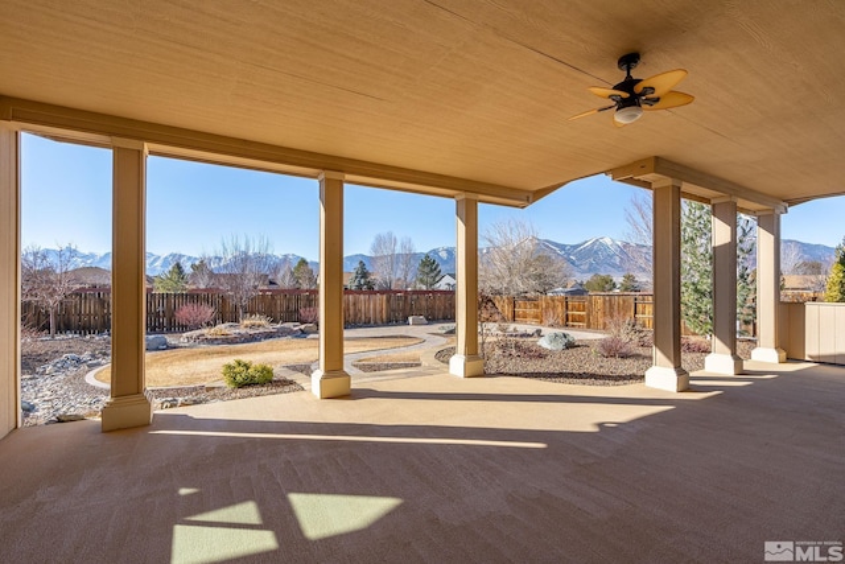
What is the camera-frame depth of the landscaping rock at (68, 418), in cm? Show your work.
Edges: (55, 418), (84, 416)
Physical span across the view ≈ 29.5 cm
Span in the image = √((84 - 55)² + (418 - 416)²) = 29 px
Focal length ≈ 390 px
Distance from the camera = focal length × physical span / span in the image = 390 × 29.5 / 29 = 396.7 cm
